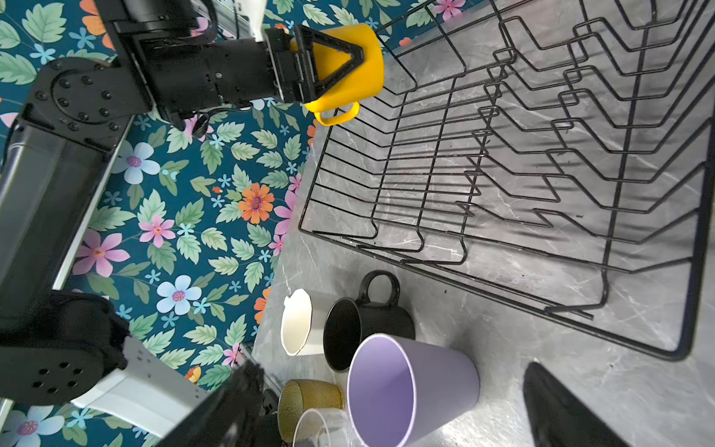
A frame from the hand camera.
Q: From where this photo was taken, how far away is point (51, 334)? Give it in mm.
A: 322 millimeters.
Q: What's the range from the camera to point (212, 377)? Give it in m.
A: 0.808 meters.
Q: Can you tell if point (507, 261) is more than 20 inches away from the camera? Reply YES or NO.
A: NO.
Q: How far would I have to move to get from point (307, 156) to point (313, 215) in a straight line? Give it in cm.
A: 27.6 centimeters.
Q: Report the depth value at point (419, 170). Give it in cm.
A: 45.9 centimeters.
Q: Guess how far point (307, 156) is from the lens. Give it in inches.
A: 36.1 inches.
